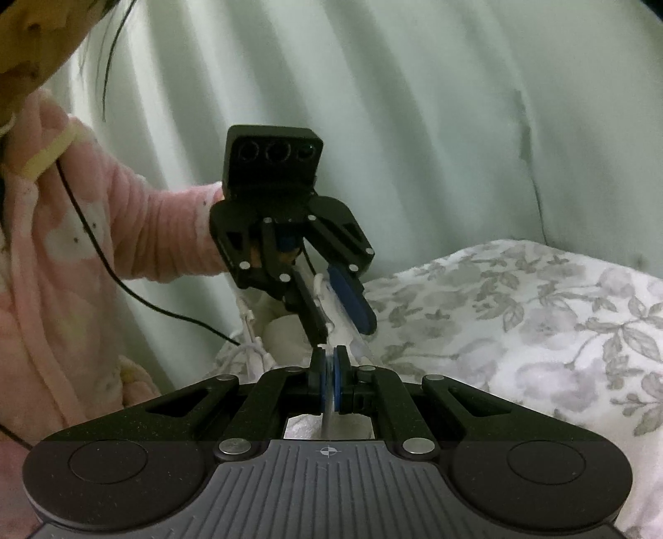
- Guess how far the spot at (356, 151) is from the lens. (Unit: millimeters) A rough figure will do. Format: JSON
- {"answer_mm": 529}
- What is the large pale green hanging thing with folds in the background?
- A curtain
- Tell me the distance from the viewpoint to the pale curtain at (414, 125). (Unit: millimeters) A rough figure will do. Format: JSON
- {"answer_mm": 514}
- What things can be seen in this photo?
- A person in fluffy clothing holding a black gripper, a curtain, floral fabric, some cords, and another black gripper in the foreground.
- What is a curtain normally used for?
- Blocking light or giving privacy
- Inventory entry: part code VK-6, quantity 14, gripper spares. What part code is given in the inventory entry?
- VK-6
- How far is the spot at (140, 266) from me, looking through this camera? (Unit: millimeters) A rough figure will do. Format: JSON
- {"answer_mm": 360}
